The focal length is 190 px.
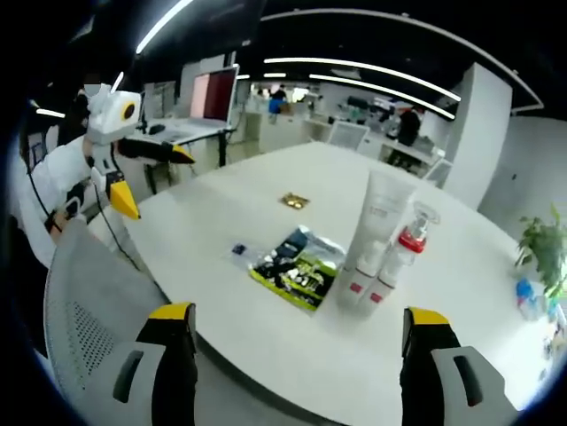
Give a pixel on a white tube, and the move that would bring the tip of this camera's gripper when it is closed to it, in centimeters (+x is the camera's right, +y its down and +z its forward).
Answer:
(381, 226), offset (9.6, -4.8, 8.9)

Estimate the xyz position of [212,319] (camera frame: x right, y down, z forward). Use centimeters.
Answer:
(-11.2, 13.2, 21.1)

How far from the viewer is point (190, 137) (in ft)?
1.648

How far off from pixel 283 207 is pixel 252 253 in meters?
0.168

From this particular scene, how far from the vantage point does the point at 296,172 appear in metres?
0.652

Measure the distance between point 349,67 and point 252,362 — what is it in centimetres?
526.6

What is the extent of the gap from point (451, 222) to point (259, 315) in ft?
2.467

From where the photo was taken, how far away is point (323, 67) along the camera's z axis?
357.8cm

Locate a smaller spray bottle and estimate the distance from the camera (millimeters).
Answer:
[400,257], 190 millimeters

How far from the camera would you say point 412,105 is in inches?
124.80

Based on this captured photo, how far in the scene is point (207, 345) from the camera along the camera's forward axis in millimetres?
190

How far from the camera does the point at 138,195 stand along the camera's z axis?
1.292m

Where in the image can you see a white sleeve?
[53,177]

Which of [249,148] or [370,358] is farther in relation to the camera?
[249,148]

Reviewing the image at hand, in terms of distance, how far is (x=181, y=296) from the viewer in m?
0.225

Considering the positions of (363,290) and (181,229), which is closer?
(363,290)

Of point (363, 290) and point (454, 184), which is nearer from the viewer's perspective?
point (363, 290)

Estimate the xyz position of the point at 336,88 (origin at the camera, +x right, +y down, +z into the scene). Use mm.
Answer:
(1039, -3365, 3803)

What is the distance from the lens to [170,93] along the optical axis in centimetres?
296.2

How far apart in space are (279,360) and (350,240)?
0.279 meters
